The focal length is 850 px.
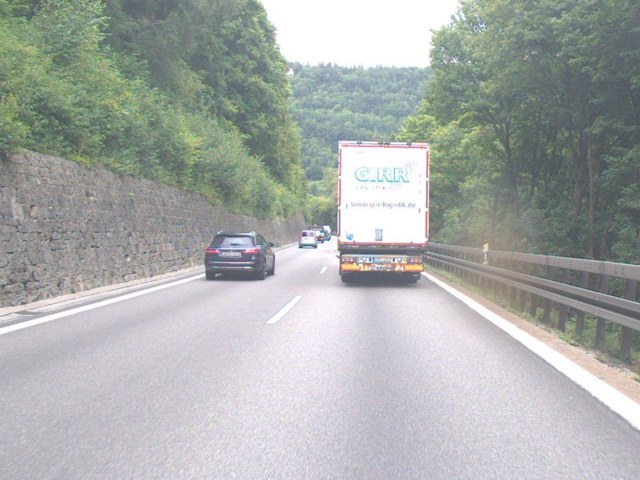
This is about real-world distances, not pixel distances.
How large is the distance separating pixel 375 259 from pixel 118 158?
8.81 metres

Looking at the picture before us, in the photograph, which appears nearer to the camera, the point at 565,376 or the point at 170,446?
the point at 170,446

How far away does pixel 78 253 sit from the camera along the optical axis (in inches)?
810

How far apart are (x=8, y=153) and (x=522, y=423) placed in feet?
44.3

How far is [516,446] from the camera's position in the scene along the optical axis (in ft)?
19.7

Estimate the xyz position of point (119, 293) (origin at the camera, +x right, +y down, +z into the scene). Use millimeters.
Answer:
(-4776, 1220, 20838)

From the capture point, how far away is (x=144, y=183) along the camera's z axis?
2882 centimetres

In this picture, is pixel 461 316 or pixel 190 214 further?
pixel 190 214

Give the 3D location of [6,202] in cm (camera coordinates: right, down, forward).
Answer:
(-604, -70, 1706)

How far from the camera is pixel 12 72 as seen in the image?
18.9 metres

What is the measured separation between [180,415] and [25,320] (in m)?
8.19

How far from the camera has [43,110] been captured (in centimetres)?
2066

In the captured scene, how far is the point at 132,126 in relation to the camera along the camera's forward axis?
27704mm

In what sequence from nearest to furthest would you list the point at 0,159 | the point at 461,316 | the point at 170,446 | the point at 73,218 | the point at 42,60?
the point at 170,446 → the point at 461,316 → the point at 0,159 → the point at 73,218 → the point at 42,60

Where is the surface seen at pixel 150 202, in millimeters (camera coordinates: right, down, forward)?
(-5652, -1212, 29097)

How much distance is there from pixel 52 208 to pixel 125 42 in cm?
2468

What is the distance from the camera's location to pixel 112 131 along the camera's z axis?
83.6 ft

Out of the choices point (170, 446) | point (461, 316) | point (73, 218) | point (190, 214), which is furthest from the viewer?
point (190, 214)

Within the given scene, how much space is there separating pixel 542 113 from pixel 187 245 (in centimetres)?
1784

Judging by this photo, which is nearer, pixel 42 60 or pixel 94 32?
pixel 42 60

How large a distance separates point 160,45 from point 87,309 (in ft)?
101

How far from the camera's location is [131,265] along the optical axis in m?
24.7

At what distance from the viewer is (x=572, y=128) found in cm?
3381
